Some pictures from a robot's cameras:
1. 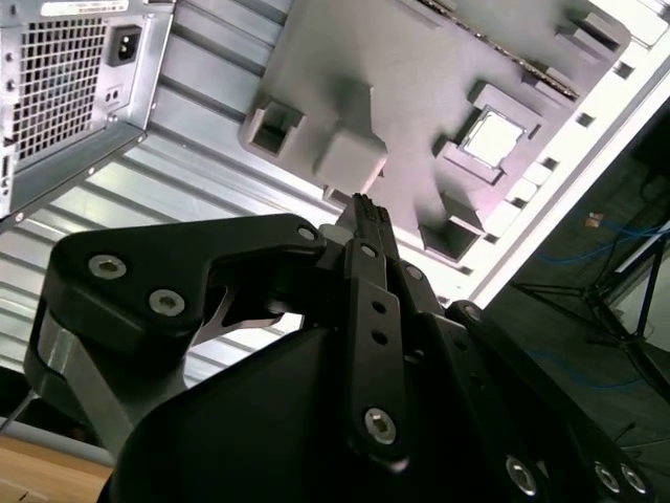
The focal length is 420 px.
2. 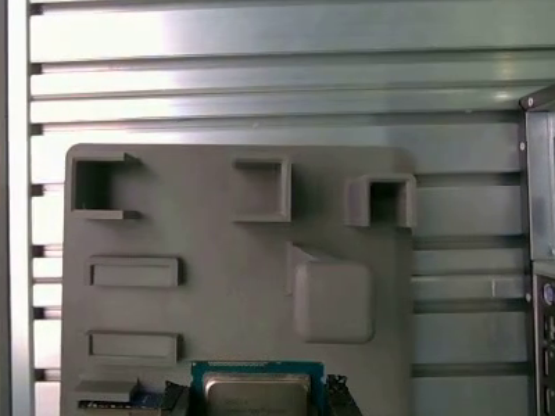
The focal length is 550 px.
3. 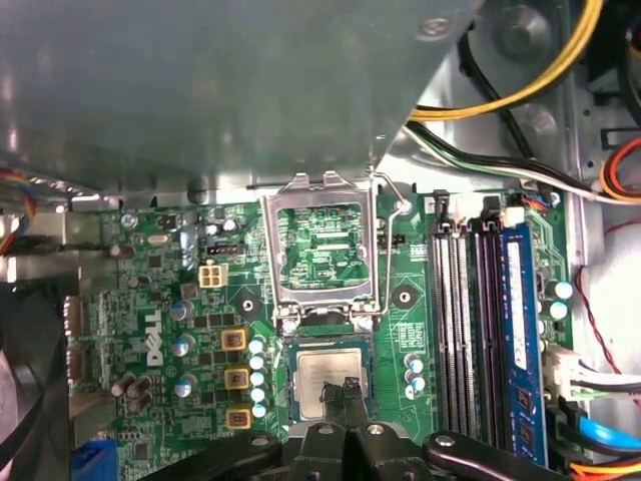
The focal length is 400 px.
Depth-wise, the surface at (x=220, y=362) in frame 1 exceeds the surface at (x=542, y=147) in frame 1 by 153 mm.
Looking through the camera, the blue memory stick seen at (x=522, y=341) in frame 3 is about 167 mm away.
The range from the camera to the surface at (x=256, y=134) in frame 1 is 298 mm.
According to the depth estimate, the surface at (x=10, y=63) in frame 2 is 342 mm from the camera.
